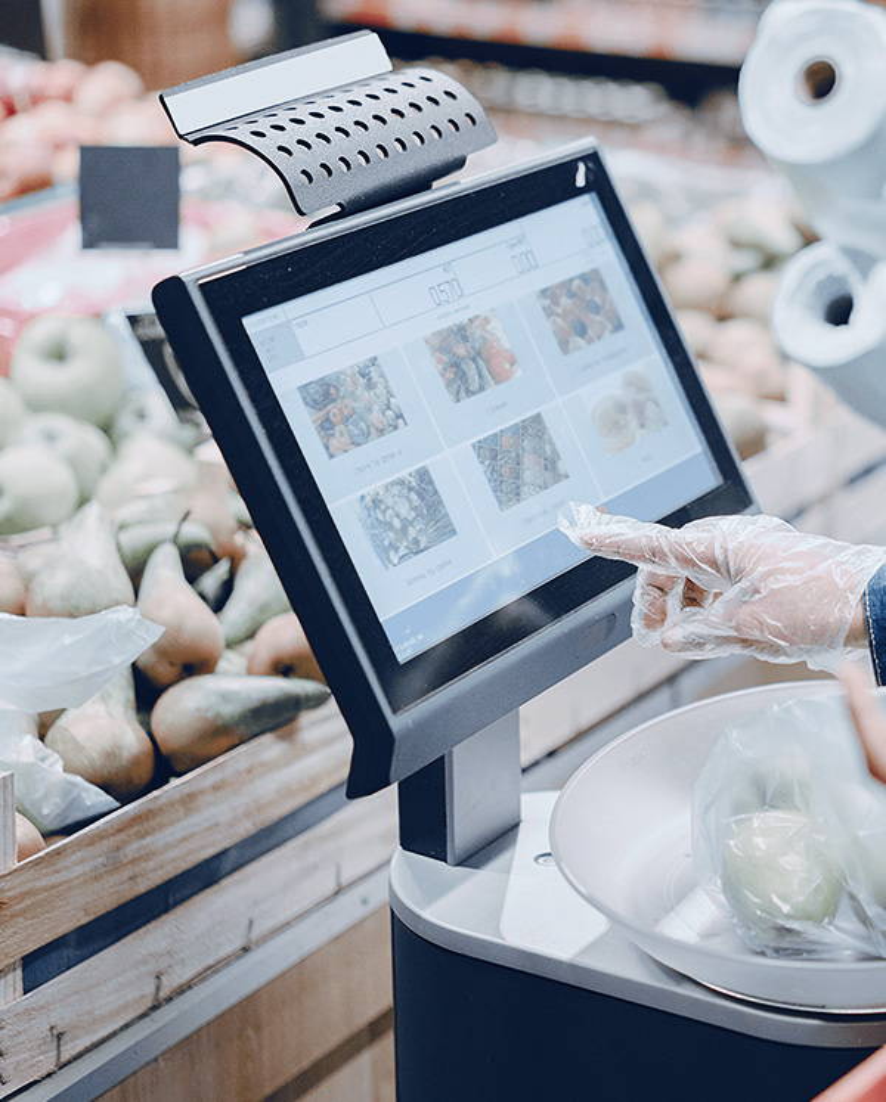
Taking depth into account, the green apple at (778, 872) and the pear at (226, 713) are 375 millimetres apart.
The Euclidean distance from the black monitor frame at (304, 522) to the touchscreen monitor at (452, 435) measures 109 millimetres.
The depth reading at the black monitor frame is 882 millimetres.
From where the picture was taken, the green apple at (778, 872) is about 885 millimetres away.
